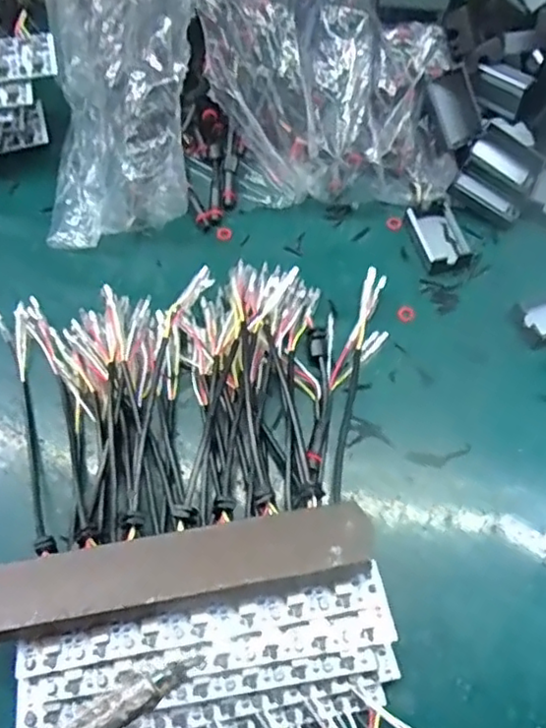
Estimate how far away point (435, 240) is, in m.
0.45
